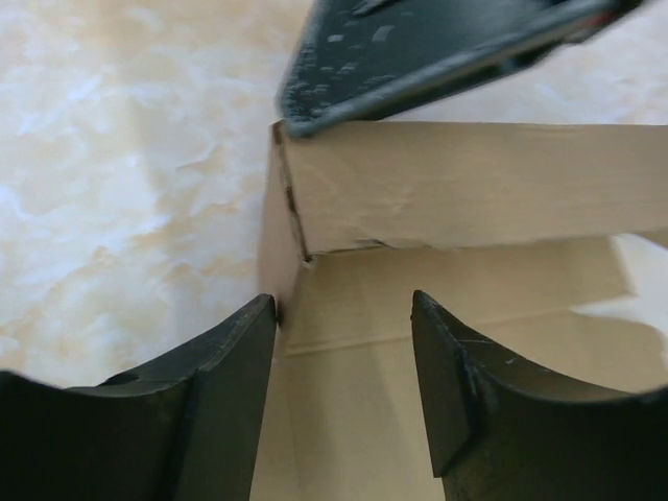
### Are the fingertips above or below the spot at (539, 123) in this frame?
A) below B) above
A

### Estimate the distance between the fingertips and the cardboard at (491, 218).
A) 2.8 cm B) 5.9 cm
B

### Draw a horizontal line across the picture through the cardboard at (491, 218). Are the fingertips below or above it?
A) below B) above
A

